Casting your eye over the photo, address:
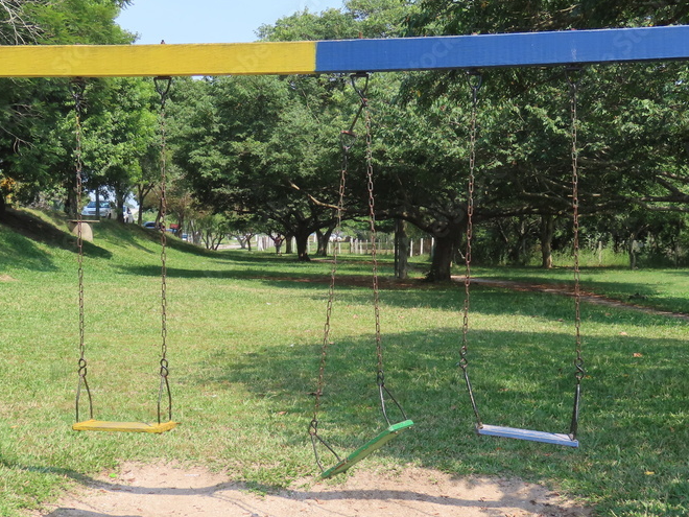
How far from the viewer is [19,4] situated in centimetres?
1747

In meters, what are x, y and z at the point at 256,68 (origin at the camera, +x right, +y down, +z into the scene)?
(-0.48, -1.03, 4.41)

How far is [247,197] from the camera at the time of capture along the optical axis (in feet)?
95.3

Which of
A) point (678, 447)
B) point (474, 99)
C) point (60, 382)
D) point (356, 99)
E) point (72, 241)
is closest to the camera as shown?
point (474, 99)

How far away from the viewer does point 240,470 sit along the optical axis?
5.38m

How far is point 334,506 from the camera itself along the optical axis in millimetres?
4813

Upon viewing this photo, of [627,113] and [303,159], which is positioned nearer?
[627,113]

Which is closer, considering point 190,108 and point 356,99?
point 356,99

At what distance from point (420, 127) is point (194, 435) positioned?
476 inches

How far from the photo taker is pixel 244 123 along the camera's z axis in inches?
1092

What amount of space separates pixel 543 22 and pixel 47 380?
19.4 ft

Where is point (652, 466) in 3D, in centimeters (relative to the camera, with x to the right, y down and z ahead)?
(205, 138, 530)

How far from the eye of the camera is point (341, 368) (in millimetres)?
9042

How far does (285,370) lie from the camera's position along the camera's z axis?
9041 millimetres

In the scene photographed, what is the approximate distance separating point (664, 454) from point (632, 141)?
1035 centimetres

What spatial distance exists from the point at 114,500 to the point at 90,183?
29.2 meters

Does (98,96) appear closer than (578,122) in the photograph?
No

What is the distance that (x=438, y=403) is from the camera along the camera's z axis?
7.23 meters

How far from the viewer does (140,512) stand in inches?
185

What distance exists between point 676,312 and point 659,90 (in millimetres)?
5640

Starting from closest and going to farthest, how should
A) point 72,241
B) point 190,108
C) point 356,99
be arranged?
1. point 356,99
2. point 72,241
3. point 190,108

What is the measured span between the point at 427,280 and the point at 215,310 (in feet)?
37.1

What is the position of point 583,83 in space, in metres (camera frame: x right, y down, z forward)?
(3.70, -2.72, 12.70)
